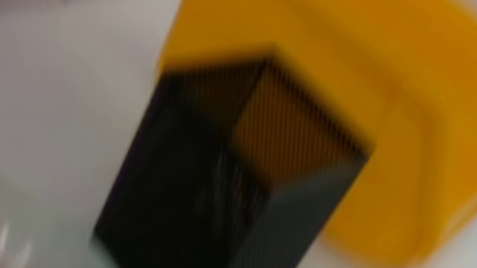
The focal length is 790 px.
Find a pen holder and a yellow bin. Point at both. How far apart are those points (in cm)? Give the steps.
Pen holder: at (235, 197), depth: about 30.5 cm
Yellow bin: at (403, 93), depth: about 39.4 cm
Offset across the image: about 9.3 cm
Depth offset = 39.4 - 30.5 = 8.9 cm
Distance = sqrt(offset across the image^2 + depth offset^2) = sqrt(9.3^2 + 8.9^2) = 12.9 cm
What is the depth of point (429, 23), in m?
0.509
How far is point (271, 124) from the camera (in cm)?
37.7
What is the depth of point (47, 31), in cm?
49.3
